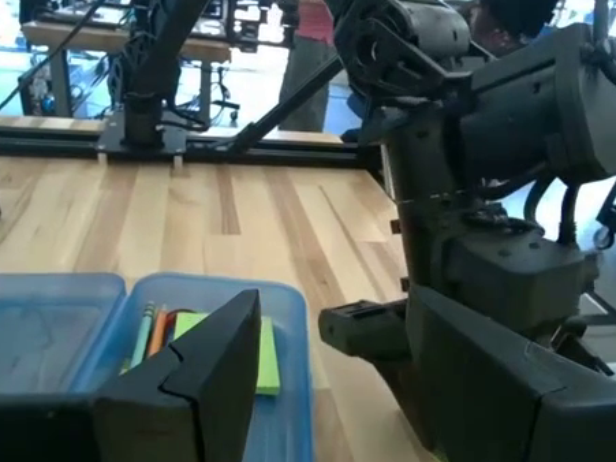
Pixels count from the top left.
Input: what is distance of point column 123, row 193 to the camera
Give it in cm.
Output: about 55.5 cm
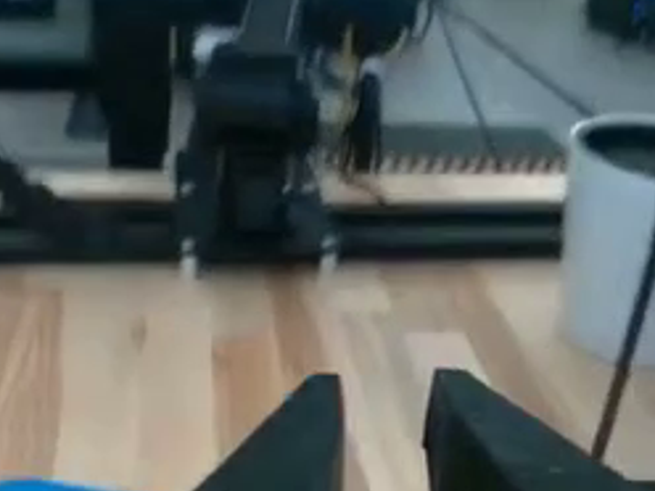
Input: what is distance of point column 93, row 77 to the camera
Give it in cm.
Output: about 99.0 cm
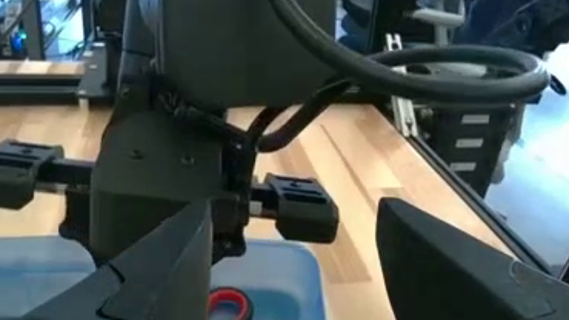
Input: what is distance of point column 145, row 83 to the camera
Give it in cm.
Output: about 20.9 cm
